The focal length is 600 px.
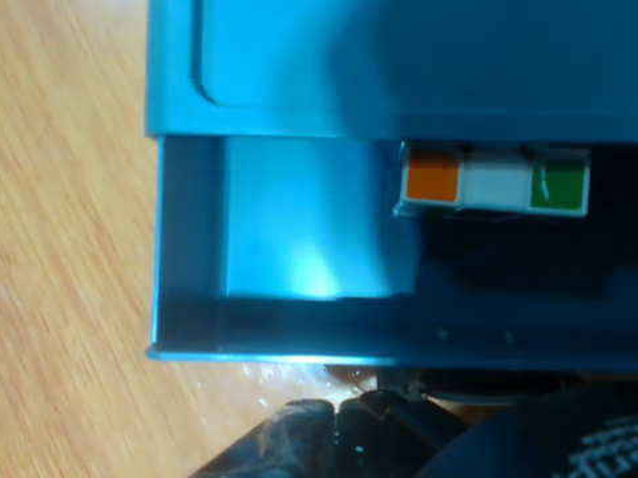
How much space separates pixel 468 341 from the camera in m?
0.201

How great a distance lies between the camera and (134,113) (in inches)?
9.96

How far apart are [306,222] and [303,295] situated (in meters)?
0.029

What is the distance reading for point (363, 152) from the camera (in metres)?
0.240

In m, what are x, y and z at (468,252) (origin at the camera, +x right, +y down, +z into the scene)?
(0.060, 0.006, 0.237)

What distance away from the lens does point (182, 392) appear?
0.250m

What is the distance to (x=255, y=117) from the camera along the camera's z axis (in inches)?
6.76

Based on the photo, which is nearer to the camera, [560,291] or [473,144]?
[473,144]

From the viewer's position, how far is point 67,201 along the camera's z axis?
0.255 metres

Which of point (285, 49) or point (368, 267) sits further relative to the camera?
point (368, 267)

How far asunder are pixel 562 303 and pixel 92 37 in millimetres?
218

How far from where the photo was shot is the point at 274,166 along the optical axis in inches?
9.60

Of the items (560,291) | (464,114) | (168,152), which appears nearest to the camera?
(464,114)

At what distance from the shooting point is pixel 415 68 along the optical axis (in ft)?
0.561

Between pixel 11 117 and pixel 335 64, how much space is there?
0.155m

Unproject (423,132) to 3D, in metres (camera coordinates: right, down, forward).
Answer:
(0.029, -0.030, 0.168)

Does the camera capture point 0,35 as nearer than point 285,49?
No

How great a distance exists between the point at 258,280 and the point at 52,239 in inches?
3.39

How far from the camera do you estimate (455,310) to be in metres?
0.237

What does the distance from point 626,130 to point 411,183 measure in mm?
64

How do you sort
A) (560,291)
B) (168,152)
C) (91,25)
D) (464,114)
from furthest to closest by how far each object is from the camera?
(91,25), (560,291), (168,152), (464,114)

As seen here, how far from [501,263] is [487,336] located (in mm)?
36

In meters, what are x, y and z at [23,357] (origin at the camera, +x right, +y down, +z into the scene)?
(-0.120, 0.048, 0.256)
